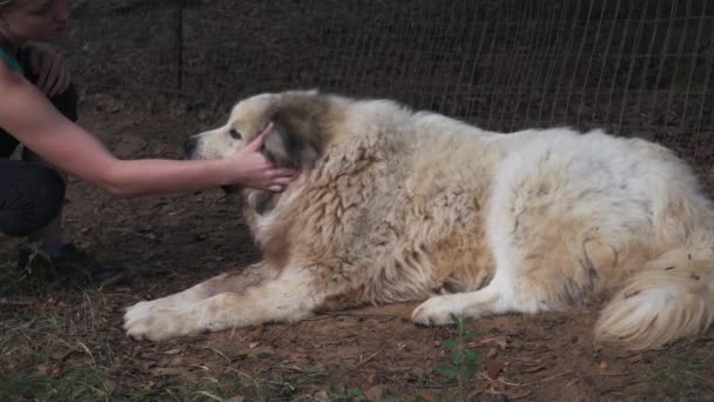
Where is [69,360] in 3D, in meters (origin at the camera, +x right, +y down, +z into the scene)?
(-1.07, 0.59, 3.09)

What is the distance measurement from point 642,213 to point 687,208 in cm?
18

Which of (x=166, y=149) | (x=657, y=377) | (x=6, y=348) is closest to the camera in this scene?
(x=657, y=377)

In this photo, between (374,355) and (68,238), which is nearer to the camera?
(374,355)

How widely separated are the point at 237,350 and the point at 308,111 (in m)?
1.14

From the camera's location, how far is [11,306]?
141 inches

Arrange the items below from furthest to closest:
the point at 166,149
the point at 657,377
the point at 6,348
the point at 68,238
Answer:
the point at 166,149, the point at 68,238, the point at 6,348, the point at 657,377

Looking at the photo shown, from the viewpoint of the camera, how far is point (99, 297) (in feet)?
12.1

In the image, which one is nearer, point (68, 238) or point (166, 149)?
point (68, 238)

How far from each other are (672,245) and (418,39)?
382cm

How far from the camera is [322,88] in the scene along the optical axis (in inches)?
273

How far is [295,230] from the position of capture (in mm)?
3697

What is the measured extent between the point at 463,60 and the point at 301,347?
12.2ft

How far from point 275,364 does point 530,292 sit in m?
1.07

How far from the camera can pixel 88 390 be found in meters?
2.78

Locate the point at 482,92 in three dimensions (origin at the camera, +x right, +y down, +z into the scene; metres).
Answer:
(0.95, -0.83, 6.31)

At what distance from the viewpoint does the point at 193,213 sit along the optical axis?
5246 millimetres

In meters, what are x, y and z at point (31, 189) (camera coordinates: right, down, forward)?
(-1.39, -0.05, 3.53)

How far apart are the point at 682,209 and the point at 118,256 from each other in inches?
111

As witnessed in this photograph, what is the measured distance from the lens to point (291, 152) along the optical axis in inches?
142

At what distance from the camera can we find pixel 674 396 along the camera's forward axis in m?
2.55

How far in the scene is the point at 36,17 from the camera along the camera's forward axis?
3322 mm
